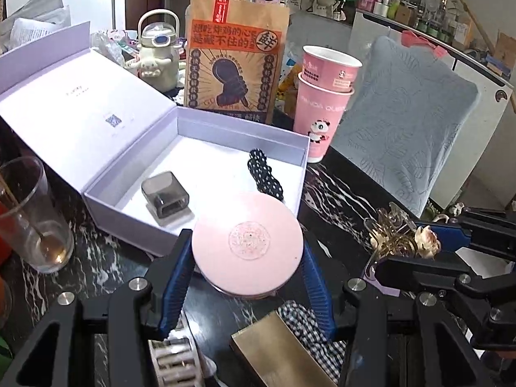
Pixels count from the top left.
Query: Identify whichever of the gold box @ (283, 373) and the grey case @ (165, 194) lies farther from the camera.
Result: The grey case
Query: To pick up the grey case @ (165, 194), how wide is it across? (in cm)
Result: Approximately 4.5 centimeters
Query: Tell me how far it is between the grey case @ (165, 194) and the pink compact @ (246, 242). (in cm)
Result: Approximately 19.5 centimeters
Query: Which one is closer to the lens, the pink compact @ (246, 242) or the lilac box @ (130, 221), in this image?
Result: The pink compact
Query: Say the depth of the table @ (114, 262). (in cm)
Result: Approximately 23.7 centimeters
